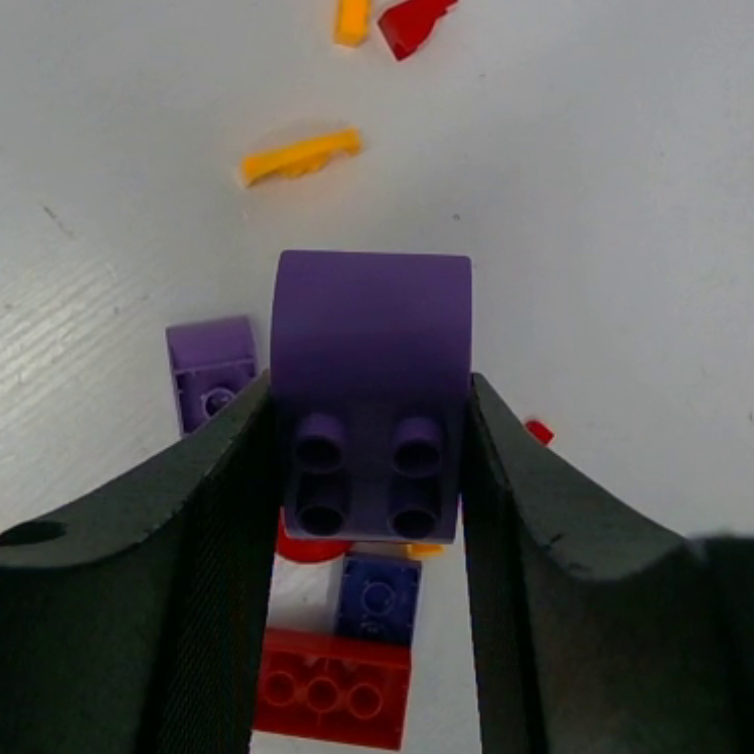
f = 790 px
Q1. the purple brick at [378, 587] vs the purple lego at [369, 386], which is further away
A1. The purple brick

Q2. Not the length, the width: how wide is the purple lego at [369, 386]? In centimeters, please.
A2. 3.0 cm

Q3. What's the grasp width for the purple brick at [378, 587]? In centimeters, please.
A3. 3.1 cm

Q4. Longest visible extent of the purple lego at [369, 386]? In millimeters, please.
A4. 49 mm

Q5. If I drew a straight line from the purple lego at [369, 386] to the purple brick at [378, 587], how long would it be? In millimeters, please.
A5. 221 mm

